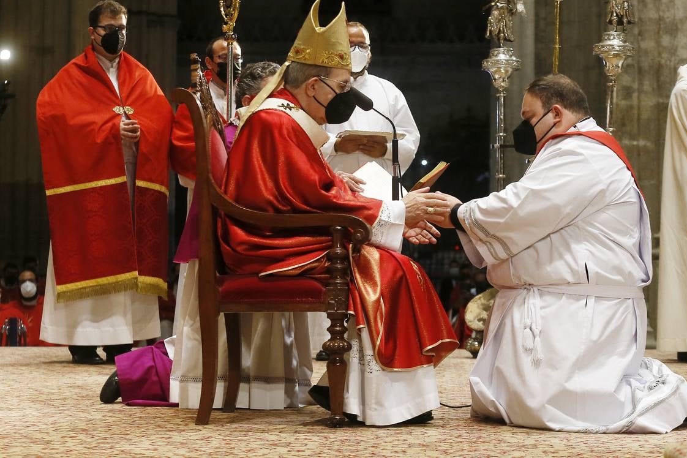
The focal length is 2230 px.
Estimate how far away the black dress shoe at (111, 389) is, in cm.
864.1
